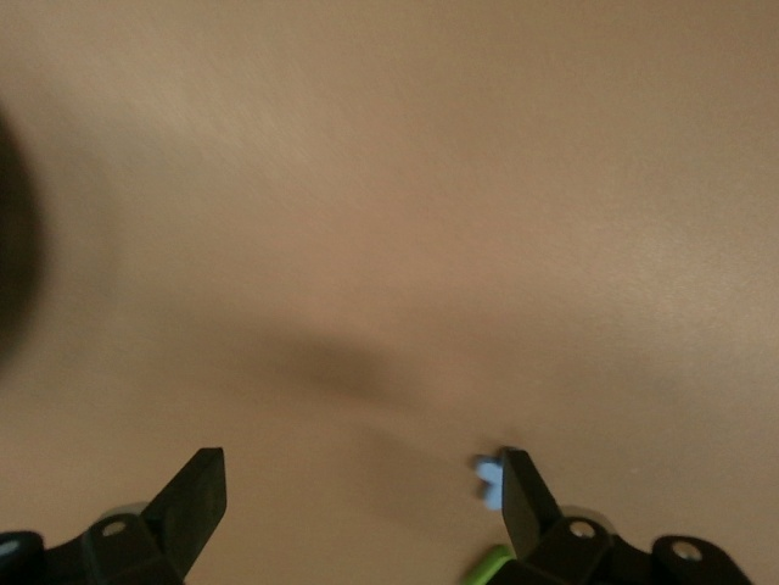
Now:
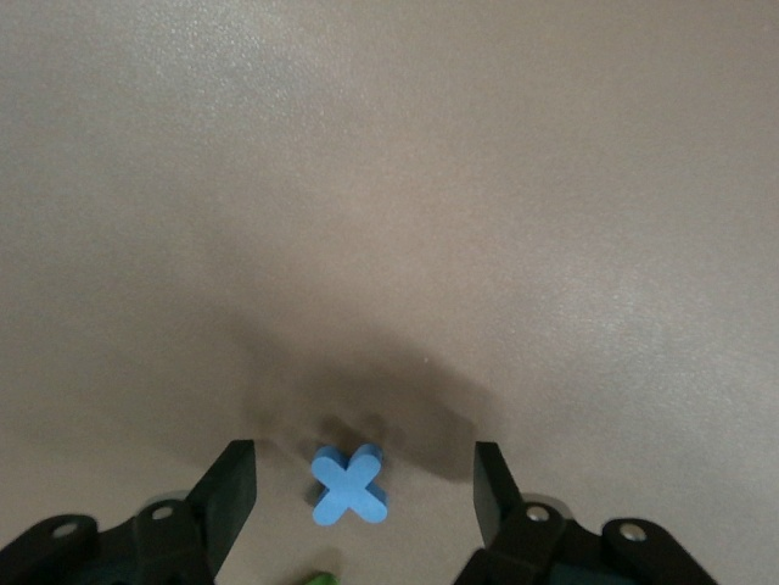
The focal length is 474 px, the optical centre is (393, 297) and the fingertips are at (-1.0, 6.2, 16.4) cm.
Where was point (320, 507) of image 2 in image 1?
[490, 498]
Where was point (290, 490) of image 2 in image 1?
[460, 490]
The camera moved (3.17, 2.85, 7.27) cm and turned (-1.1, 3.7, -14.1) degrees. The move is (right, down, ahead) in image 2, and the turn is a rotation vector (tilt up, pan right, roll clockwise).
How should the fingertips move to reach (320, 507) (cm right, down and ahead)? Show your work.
Same point in image 1: (490, 498)
Lens distortion: small
Without the rotation = (490, 498) rotated by (1.1, -3.7, 14.1) degrees = (408, 499)
Disparity in x = 408 - 320 = 88 px
Pixels from centre = 408 - 393 = 15 px
Depth = (focal length * move right - pixels from centre * move ahead) / disparity = (474 * 3.17 - 15 * 7.27) / 88 = (1502.58 - 109.05) / 88 = 1393.53 / 88 = 15.8 cm
Right of the camera = (x - centre x) * depth / focal length = (320 - 393) * 15.8 / 474 = -2.4 cm
Down from the camera = (y - centre y) * depth / focal length = (507 - 297) * 15.8 / 474 = 7.0 cm
Offset = (right, down, depth) - fingertips = (-2.4, 7.0, 15.8) - (-1.0, 6.2, 16.4) = (-1.4, 0.8, -0.6) cm
Between the fingers? yes
